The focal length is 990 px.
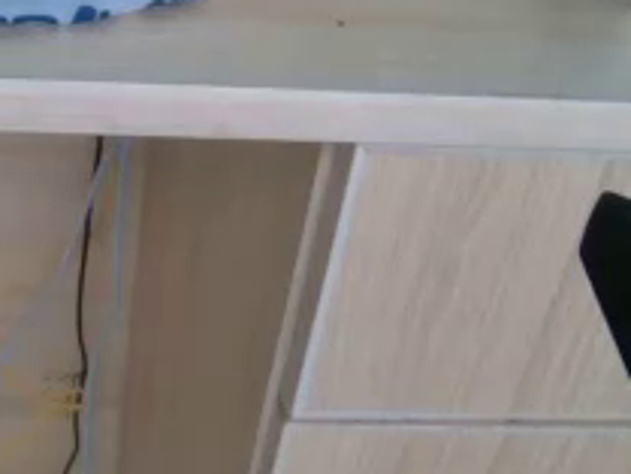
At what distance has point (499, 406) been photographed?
18.17 inches

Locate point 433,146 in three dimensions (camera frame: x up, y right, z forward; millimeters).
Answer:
(31, 38, 355)

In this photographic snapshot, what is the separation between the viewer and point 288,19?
362mm

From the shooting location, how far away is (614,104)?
14.15 inches

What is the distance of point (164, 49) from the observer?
0.331 meters

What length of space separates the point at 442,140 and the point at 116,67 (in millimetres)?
114

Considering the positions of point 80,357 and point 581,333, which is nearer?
point 581,333

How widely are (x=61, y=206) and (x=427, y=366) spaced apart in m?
0.494

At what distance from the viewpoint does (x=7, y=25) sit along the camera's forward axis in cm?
32.2

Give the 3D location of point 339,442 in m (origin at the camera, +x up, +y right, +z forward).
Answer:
(-0.091, 0.008, 0.444)

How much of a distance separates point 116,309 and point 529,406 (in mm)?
503

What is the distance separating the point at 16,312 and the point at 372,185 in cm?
62.7

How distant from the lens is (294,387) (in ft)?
1.386

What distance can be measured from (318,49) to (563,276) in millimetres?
140

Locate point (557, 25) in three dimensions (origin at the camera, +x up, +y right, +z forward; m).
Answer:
(0.079, 0.087, 0.395)

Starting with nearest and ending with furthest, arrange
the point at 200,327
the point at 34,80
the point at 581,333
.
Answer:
the point at 34,80 < the point at 581,333 < the point at 200,327

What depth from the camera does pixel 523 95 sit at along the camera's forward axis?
0.351 m

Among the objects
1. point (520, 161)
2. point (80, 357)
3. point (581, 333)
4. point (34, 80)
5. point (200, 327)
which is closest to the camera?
point (34, 80)

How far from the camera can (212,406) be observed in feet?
1.721

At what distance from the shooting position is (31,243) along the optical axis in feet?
2.813
